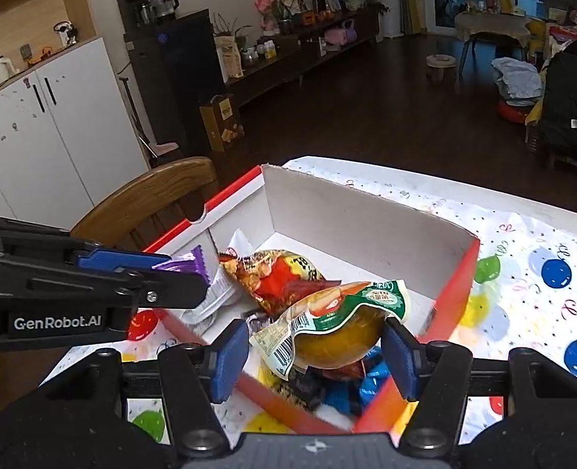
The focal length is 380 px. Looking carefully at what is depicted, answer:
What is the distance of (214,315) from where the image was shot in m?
0.399

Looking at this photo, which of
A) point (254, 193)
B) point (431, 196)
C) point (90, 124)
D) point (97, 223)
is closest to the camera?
point (254, 193)

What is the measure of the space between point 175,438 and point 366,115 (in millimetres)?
2557

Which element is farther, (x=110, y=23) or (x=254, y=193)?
(x=110, y=23)

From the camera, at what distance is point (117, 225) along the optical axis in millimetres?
640

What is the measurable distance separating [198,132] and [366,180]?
190.5cm

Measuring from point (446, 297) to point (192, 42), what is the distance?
7.241 feet

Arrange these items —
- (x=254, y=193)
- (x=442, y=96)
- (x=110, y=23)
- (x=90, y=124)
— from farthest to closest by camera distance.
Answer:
(x=442, y=96) > (x=110, y=23) > (x=90, y=124) > (x=254, y=193)

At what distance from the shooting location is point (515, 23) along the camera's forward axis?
2660 mm

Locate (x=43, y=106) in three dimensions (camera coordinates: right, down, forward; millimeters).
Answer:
(-1157, -595, 1454)

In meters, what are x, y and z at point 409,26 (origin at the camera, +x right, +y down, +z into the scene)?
(1.425, -2.535, 3.991)

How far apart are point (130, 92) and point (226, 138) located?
0.688 metres

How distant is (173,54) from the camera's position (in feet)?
6.394

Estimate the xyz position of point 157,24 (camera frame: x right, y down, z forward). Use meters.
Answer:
(-0.798, -1.236, 1.935)

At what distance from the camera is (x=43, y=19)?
152.6cm

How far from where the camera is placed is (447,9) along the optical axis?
379.4 cm

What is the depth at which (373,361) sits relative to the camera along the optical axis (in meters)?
0.302

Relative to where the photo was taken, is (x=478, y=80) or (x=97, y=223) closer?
(x=97, y=223)

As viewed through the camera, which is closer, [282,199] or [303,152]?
[282,199]

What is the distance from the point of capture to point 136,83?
2.152m

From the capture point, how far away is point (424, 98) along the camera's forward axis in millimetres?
2509

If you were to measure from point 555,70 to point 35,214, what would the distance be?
99.22 inches

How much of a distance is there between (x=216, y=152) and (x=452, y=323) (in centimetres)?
217.9
